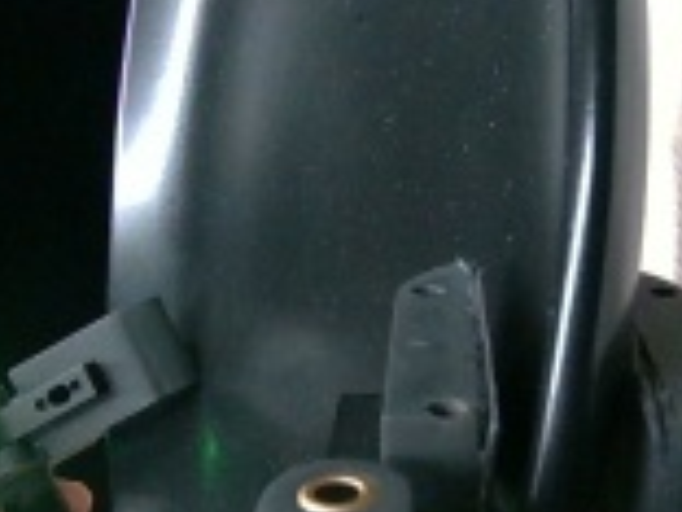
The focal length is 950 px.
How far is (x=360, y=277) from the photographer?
0.581 ft

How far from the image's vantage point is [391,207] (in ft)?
0.554

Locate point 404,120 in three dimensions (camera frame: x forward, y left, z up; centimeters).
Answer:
(16.7, -1.2, 2.4)

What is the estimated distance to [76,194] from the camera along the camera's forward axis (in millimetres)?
1365

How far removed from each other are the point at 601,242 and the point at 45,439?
182 millimetres

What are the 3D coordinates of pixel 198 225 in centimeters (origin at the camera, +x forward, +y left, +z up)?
(24.5, 3.5, 0.8)

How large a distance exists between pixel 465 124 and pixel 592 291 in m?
0.071

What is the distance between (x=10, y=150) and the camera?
1.340 metres

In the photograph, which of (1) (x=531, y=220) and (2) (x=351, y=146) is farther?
(2) (x=351, y=146)

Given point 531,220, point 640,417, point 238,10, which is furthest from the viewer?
point 238,10

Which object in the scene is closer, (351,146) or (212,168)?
(351,146)

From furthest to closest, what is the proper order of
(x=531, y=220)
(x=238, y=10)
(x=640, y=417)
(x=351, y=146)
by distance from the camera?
(x=238, y=10), (x=351, y=146), (x=531, y=220), (x=640, y=417)

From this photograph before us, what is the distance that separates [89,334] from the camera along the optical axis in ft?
0.747

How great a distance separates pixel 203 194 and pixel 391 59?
8.6 cm

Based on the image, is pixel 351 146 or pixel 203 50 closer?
pixel 351 146

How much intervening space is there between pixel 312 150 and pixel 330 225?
19 millimetres

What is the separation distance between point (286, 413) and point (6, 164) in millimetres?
1222

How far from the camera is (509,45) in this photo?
0.125m

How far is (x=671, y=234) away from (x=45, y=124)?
121.6 centimetres

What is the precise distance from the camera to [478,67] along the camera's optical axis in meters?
0.137

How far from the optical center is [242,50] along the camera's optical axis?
0.234 m

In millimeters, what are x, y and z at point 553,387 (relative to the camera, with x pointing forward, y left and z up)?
(76, -17, -11)

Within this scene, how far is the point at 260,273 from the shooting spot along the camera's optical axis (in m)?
0.217
